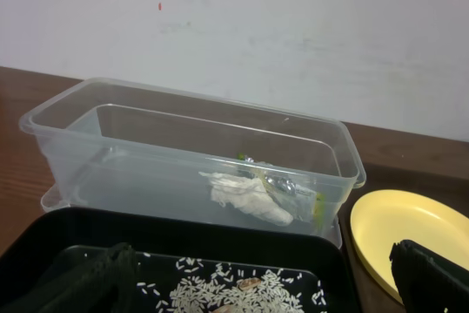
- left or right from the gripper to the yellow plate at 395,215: right
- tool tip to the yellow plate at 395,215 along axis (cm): 22.6
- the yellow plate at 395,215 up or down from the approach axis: down
